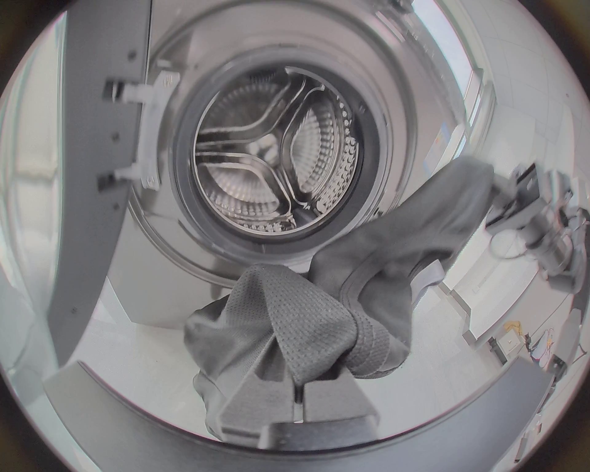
Operator: Camera distance of the spot at <205, 131>? A rough figure will do.
Robot: 14 inches
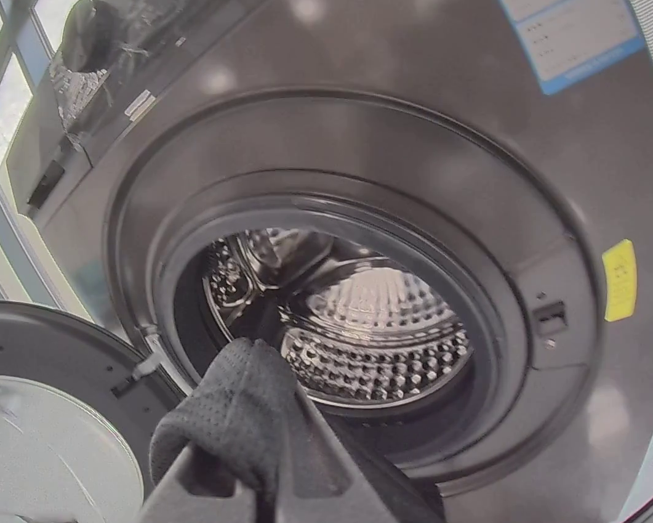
Operator: Camera distance of the spot at <120, 485>? A rough figure will do.
Robot: 12 inches
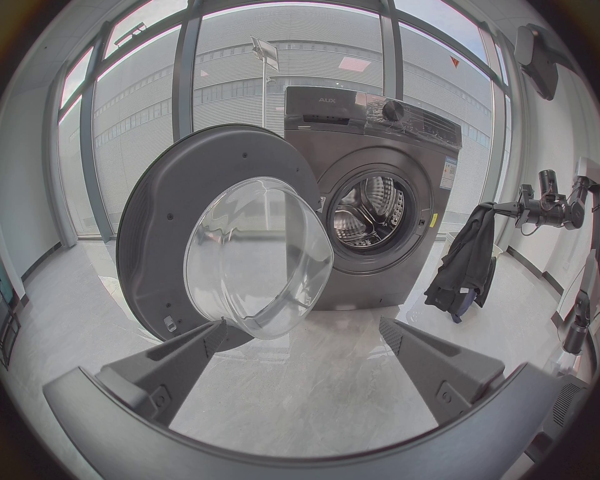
Operator: Camera distance of the spot at <326, 120>? A rough figure will do.
Robot: 14 inches
